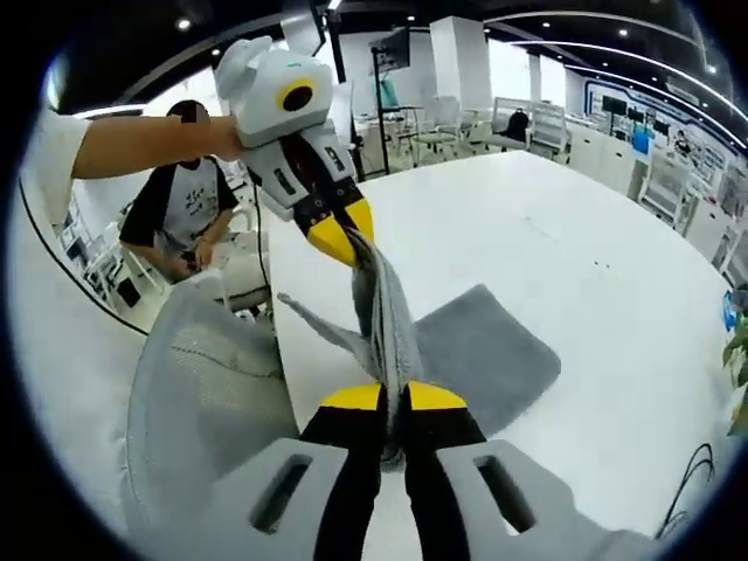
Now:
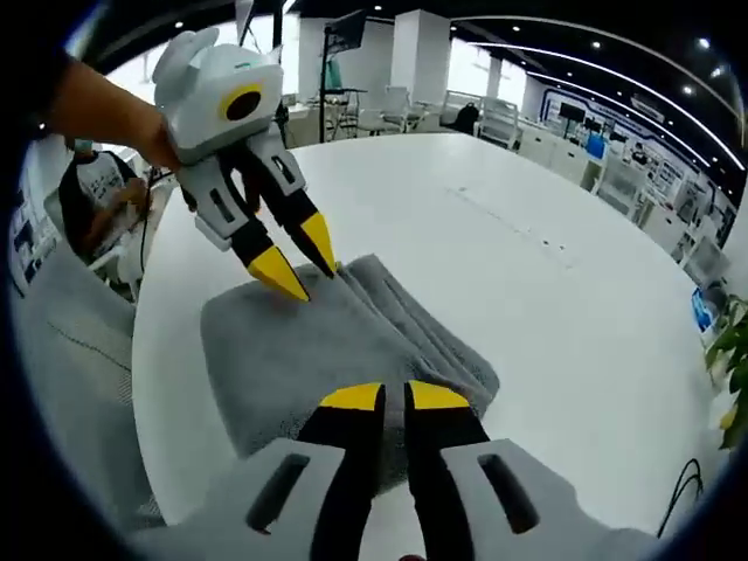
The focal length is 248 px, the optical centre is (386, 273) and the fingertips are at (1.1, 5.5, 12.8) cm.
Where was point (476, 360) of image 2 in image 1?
[543, 356]
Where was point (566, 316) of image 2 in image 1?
[608, 324]
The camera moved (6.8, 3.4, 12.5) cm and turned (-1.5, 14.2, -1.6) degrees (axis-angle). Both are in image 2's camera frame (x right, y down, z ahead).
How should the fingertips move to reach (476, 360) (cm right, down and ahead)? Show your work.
In image 1: (543, 356)
Lens distortion: too large to triangulate
Depth by eye ≈ 17.8 cm
Right of the camera ≈ 7.1 cm
Down from the camera ≈ 6.9 cm
Offset = (right, down, depth) - fingertips = (7.1, 6.9, 17.8) - (1.1, 5.5, 12.8) = (6.0, 1.4, 5.0) cm
Would closing now pinch that exact spot? no
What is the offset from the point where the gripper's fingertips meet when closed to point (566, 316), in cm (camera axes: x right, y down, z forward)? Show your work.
In image 1: (608, 324)
Lens distortion: too large to triangulate
Depth by eye ≈ 23.5 cm
Right of the camera ≈ 21.4 cm
Down from the camera ≈ 5.1 cm
Offset = (right, down, depth) - fingertips = (21.4, 5.1, 23.5) - (1.1, 5.5, 12.8) = (20.3, -0.4, 10.7) cm
Would closing now pinch that exact spot? no
